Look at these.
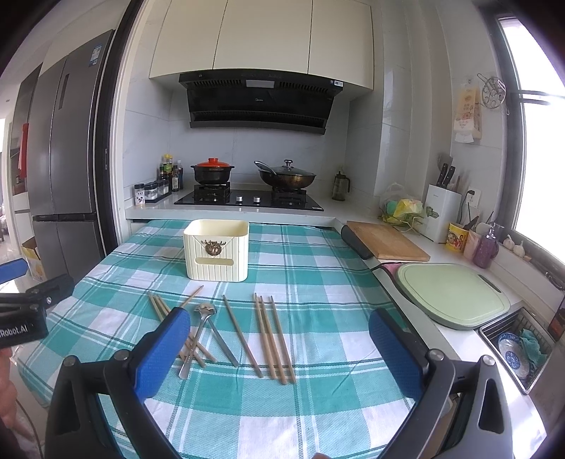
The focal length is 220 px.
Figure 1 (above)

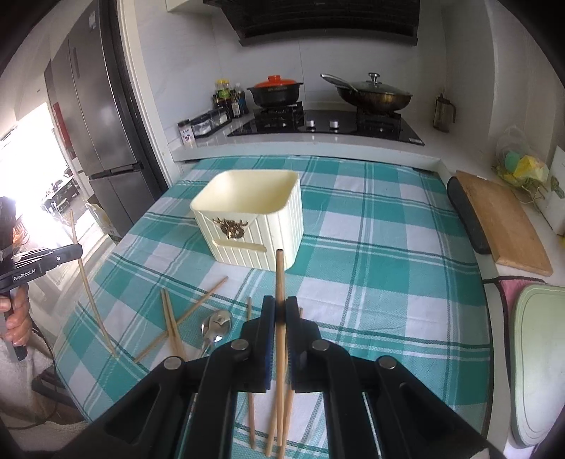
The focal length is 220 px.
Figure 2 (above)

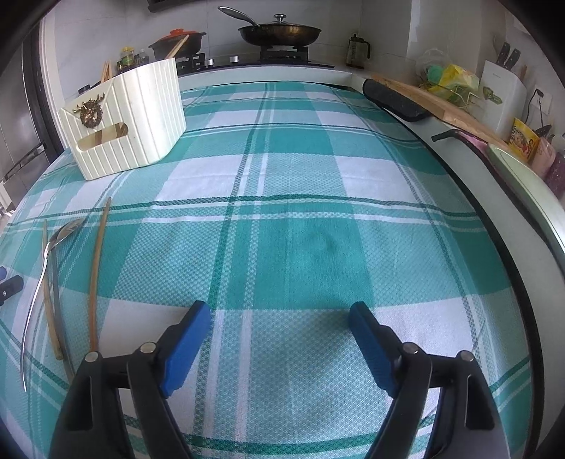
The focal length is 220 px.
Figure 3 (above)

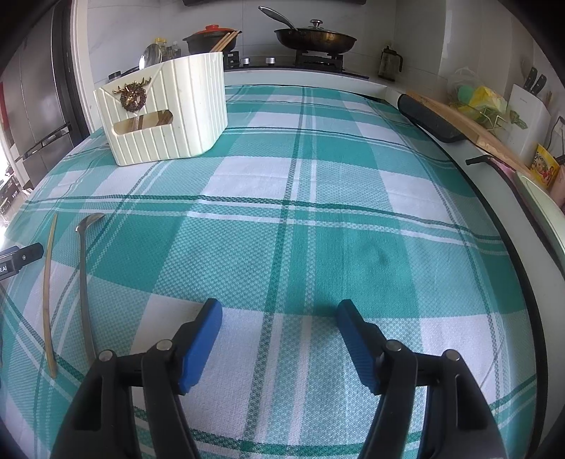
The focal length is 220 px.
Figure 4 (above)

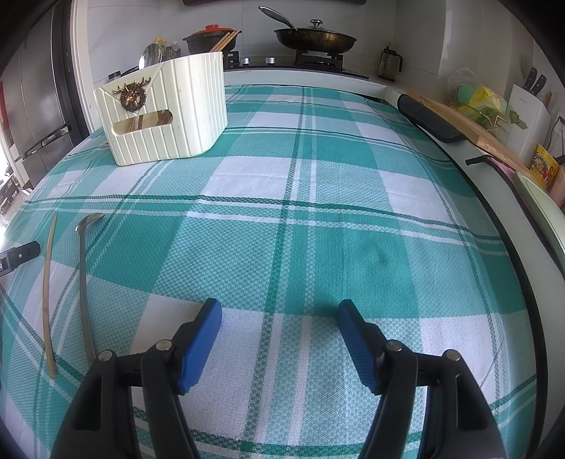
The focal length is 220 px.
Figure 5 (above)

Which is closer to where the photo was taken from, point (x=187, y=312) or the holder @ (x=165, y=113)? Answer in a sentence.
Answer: Point (x=187, y=312) is closer.
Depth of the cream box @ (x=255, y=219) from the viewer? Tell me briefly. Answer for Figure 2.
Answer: Roughly 292mm.
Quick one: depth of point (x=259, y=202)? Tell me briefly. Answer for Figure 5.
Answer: Around 180mm.
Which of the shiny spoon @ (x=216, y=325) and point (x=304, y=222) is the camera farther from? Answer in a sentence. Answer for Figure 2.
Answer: That would be point (x=304, y=222).
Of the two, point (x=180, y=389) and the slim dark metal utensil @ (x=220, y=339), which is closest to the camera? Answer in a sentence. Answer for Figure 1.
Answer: The closer one is point (x=180, y=389).
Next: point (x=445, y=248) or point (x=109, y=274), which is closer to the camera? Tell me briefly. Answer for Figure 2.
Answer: Point (x=445, y=248), by the look of it.
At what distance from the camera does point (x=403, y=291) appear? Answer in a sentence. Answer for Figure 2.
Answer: It's about 305mm away.
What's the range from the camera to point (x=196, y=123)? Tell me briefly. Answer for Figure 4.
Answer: Close to 205mm.
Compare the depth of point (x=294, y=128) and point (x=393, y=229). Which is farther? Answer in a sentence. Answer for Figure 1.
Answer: Point (x=294, y=128) sits farther back.
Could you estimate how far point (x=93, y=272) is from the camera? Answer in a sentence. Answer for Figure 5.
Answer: Its depth is about 129mm.
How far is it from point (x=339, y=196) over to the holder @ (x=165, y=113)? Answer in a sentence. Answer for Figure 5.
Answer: My estimate is 207mm.
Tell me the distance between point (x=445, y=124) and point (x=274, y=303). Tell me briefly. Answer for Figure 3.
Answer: About 311mm.
